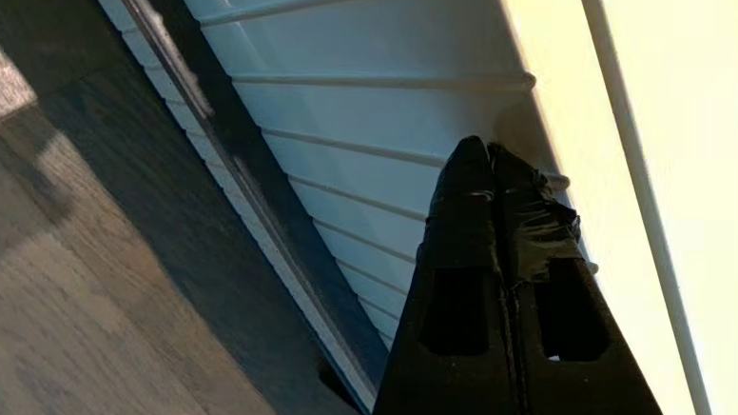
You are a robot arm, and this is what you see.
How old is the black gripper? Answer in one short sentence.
I can't tell its age from the photo.
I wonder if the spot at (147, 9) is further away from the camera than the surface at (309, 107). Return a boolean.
True
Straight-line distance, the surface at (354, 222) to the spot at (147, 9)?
Straight line: 99 mm.
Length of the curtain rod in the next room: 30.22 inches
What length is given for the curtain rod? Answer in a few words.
30.22 inches
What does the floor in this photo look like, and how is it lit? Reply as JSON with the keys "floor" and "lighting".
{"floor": "brown wood-look planks", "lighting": "patches of bright light and dark shadow"}
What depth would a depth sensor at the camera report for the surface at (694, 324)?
I'd estimate 146 mm.
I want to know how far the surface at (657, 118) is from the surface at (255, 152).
About 154 mm, straight-line.
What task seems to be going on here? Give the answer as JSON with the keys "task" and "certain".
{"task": "reaching toward or pushing on a white ribbed panel with the fingers together", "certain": false}
